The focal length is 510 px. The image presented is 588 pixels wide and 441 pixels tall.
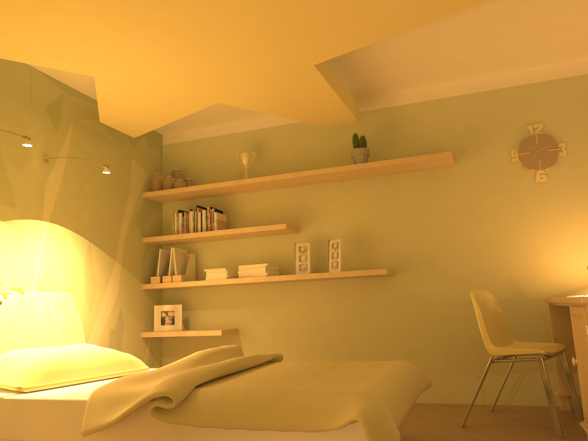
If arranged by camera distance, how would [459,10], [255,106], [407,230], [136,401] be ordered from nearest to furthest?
[136,401]
[459,10]
[255,106]
[407,230]

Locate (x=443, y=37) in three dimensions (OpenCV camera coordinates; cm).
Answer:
(96, -118, 328)

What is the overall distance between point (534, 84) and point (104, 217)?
3417mm

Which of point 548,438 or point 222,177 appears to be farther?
point 222,177

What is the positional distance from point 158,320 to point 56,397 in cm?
210

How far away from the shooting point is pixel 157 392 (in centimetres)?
186

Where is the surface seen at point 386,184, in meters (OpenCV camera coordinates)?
(0.73, -0.29, 4.05)

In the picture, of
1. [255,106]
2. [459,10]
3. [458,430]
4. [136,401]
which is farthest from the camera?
[255,106]

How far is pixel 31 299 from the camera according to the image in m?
3.15

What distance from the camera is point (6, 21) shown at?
248 cm

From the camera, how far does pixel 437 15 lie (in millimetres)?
2577

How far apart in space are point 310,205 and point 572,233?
194 cm

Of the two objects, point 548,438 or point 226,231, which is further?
point 226,231

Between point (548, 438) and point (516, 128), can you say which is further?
point (516, 128)

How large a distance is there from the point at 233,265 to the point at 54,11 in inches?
98.1

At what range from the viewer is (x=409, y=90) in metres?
4.07

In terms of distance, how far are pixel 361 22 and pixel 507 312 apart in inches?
89.6

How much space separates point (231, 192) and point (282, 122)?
0.75 metres

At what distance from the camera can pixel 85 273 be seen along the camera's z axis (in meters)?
3.73

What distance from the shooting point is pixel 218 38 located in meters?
2.71

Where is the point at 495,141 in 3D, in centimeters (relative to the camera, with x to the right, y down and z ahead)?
(151, -59, 382)

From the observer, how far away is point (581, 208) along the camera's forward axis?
11.7ft

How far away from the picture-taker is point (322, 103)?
3.63 m
